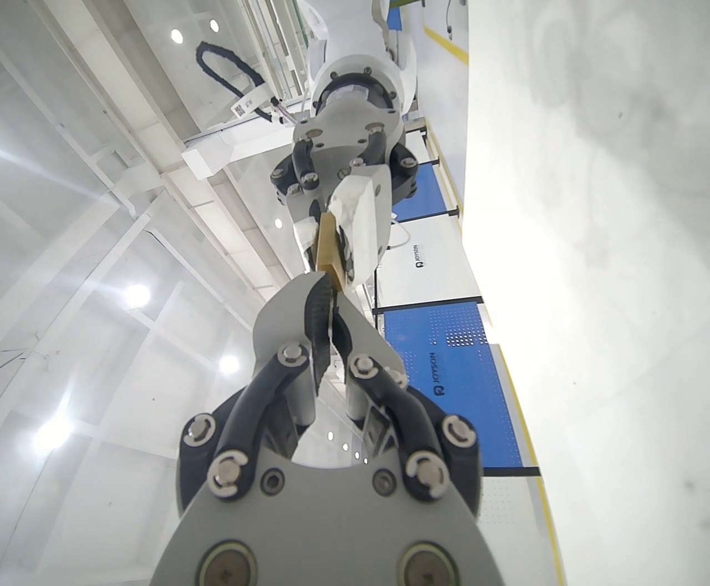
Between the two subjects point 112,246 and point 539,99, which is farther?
point 112,246

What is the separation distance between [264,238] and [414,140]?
3249mm

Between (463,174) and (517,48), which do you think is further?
(463,174)

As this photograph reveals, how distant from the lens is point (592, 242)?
0.233 metres

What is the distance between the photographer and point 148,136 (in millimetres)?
2647

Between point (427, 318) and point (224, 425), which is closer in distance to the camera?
point (224, 425)

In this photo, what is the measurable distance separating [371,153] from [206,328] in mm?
3571

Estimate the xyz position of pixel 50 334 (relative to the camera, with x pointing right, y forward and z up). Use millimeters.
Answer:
(-2148, 1848, -289)

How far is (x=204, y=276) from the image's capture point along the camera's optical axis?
133.39 inches

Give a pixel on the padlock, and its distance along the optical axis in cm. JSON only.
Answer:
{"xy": [326, 246], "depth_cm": 13.1}

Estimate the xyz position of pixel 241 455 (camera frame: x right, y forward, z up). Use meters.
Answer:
(-0.022, 0.061, -0.037)

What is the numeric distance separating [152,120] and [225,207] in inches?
44.28

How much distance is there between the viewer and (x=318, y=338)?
0.365 feet

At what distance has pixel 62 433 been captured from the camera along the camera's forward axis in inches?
71.89

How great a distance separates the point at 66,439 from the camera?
72.48 inches

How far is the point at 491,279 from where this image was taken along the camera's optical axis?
1.777ft

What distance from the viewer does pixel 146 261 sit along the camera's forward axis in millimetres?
2658

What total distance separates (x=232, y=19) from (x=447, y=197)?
4376 millimetres
